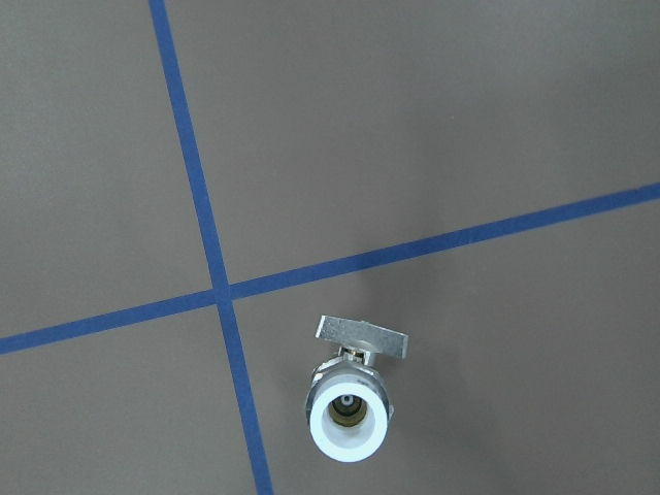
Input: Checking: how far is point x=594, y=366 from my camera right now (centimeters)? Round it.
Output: Close to 31 centimeters.
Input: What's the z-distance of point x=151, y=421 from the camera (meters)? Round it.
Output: The camera is 0.31 meters from point x=151, y=421.
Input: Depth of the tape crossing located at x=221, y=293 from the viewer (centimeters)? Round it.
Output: Looks like 31 centimeters.
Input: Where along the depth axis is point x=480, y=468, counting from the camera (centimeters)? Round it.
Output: Maybe 30 centimeters.
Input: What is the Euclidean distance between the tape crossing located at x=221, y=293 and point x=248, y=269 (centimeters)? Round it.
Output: Roughly 2 centimeters in a straight line.
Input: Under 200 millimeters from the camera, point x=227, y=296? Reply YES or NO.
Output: NO
